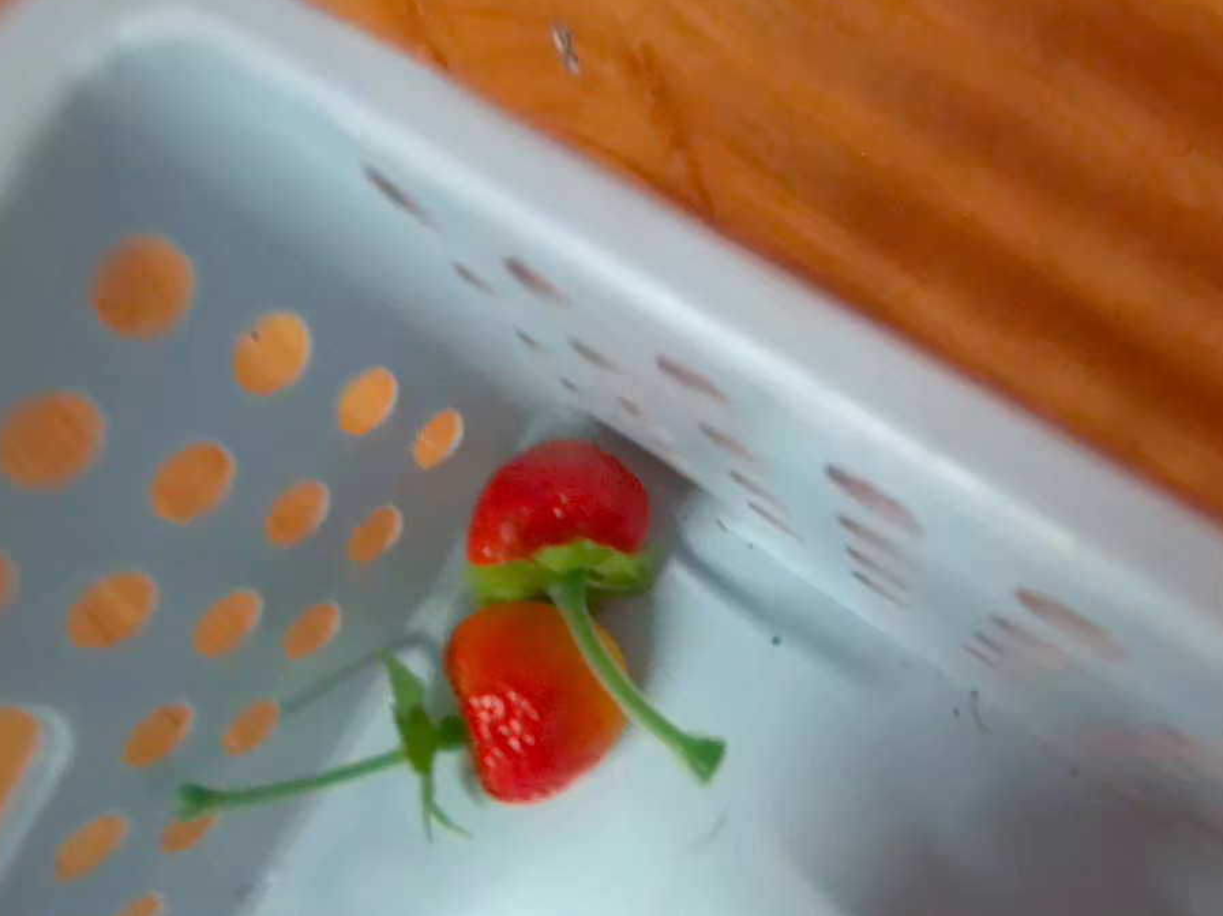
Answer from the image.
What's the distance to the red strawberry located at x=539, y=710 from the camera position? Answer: Roughly 124 mm.
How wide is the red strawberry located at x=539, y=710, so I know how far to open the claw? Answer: Roughly 18 mm.
